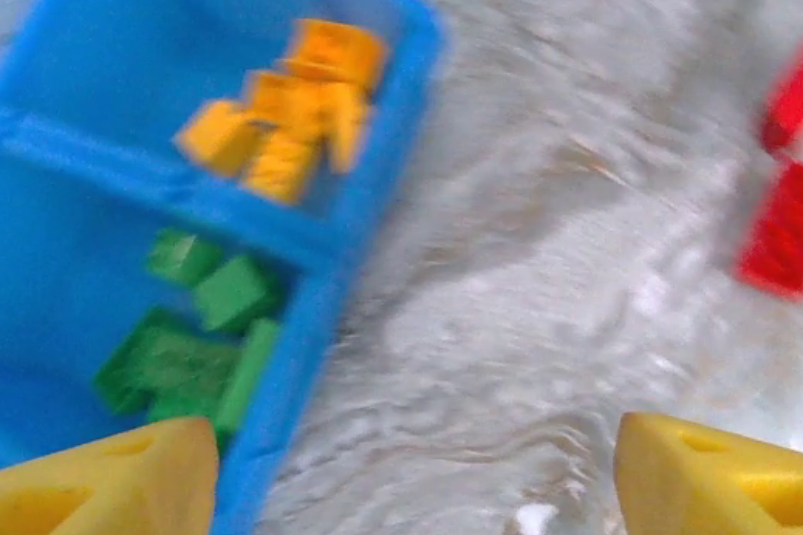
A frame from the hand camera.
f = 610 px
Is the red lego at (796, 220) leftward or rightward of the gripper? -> right
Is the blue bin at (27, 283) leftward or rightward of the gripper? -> left
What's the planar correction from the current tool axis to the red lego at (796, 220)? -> right: 19 centimetres, then down: 5 centimetres
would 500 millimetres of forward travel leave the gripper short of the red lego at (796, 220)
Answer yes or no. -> no
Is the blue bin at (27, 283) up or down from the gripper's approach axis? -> down
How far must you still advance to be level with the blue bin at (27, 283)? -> 28 centimetres
